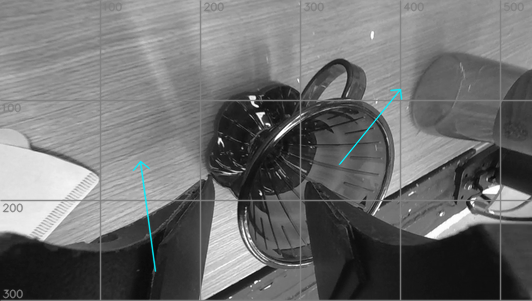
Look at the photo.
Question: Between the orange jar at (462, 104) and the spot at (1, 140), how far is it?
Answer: ~34.5 cm

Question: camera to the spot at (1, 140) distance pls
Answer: ~14.4 cm

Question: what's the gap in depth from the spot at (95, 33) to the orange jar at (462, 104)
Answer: ~10.6 cm

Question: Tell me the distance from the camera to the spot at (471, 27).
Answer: ~28.8 cm

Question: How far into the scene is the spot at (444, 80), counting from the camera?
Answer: ~26.5 cm

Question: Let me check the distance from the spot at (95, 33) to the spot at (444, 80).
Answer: ~29.4 cm

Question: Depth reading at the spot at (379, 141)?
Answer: ~16.3 cm

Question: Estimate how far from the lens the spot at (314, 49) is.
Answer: ~21.2 cm

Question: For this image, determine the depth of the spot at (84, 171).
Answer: ~16.7 cm

